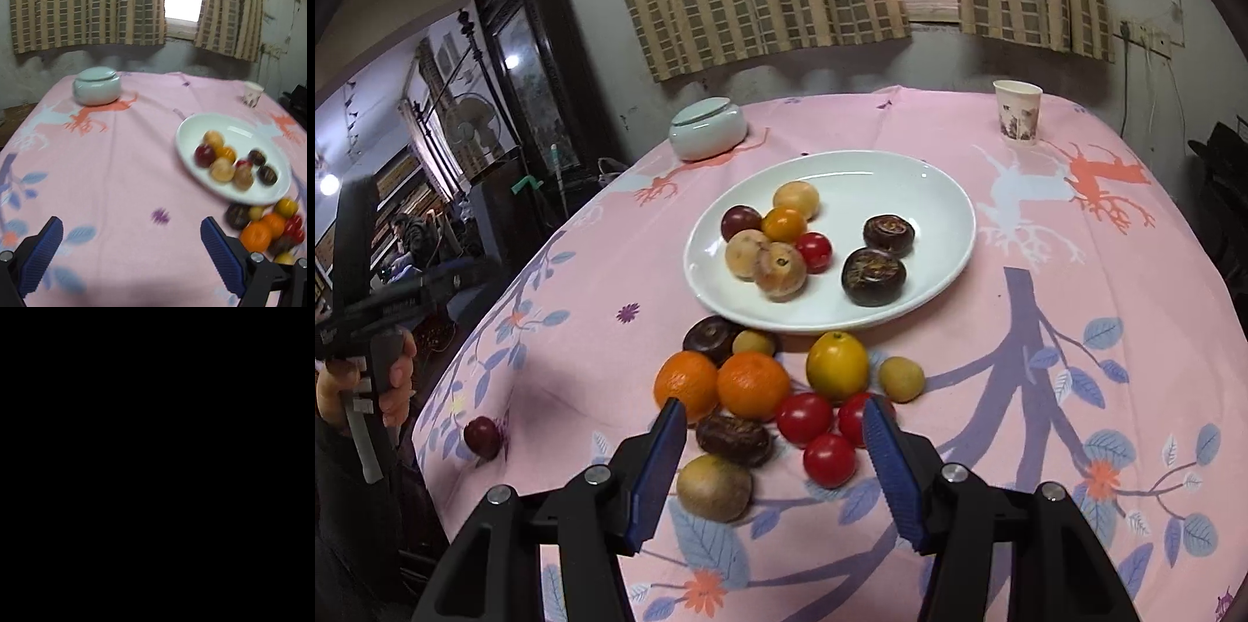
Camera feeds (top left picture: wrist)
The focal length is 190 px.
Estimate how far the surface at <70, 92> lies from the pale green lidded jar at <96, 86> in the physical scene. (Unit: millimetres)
147 millimetres

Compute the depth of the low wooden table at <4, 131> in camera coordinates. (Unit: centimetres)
81.6 centimetres

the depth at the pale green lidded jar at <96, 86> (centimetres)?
44.7 centimetres

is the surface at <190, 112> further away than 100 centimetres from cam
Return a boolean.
false

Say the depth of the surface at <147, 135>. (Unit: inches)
15.5 inches

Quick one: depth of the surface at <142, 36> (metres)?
0.890 metres

